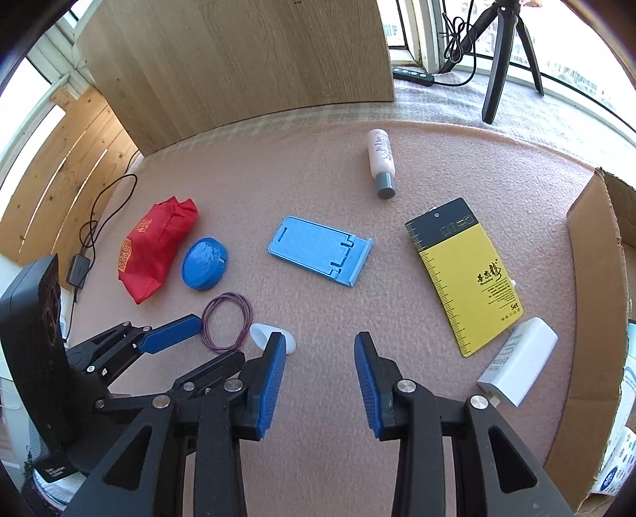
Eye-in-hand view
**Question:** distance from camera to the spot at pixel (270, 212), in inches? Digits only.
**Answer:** 8.5

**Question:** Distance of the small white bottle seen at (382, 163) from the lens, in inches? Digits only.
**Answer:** 7.0

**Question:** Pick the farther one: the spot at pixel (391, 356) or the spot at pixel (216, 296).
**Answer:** spot at pixel (216, 296)

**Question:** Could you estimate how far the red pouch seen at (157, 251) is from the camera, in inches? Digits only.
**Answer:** 8.1

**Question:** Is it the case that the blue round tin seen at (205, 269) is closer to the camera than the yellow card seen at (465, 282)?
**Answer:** no

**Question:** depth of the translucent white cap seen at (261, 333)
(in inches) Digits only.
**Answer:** 6.6

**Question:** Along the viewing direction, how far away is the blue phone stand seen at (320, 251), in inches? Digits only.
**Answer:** 7.1

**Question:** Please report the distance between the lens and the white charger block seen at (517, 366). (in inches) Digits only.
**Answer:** 3.5

